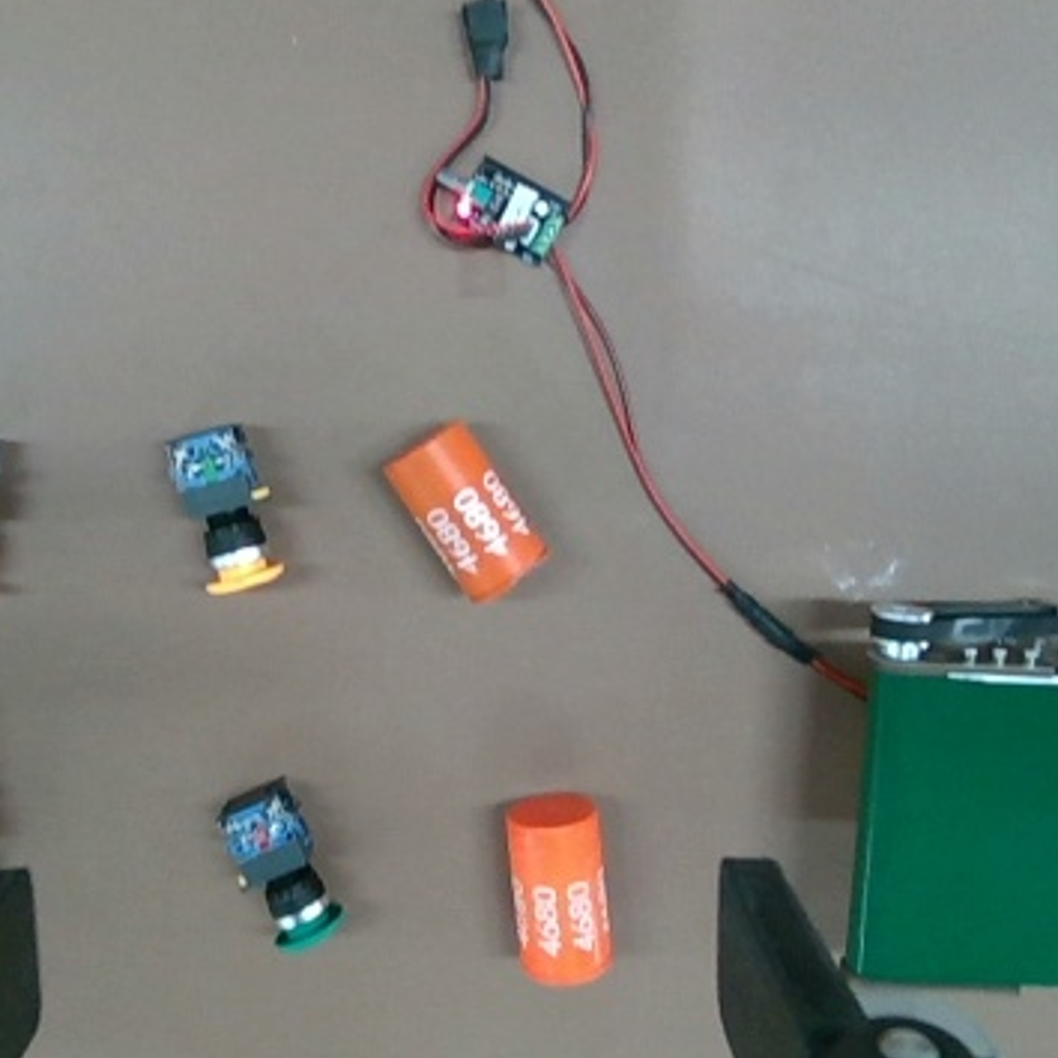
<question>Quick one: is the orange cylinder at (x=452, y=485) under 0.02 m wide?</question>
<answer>no</answer>
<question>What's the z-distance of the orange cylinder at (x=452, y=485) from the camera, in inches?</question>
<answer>21.3 in</answer>
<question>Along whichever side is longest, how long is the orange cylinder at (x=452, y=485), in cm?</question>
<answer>8.0 cm</answer>
